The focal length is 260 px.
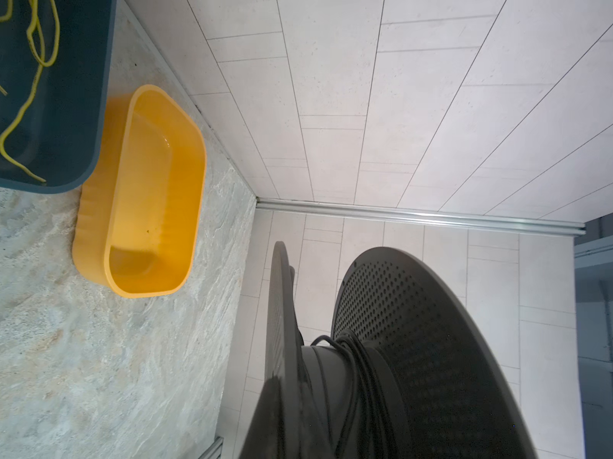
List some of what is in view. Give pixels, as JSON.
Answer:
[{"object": "cables", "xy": [361, 381]}]

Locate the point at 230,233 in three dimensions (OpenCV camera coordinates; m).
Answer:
(-0.213, 0.011, 0.693)

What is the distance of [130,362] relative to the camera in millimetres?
368

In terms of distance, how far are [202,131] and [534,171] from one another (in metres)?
0.708

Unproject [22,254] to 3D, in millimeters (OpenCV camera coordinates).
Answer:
(-280, 22, 224)

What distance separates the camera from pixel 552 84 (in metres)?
0.418

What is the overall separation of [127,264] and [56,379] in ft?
0.483

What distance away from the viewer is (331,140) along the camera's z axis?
1.946 feet

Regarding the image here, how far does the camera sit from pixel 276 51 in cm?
40.8

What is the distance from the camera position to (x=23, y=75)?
216 mm

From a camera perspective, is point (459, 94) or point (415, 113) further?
point (415, 113)

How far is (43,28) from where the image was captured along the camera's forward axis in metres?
0.230

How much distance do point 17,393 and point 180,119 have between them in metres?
0.354

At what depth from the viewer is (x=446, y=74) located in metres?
0.419

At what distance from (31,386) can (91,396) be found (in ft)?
0.284

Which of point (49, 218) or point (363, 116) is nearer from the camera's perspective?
point (49, 218)

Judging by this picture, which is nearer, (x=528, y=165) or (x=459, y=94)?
(x=459, y=94)

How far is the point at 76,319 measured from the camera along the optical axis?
27.9 cm
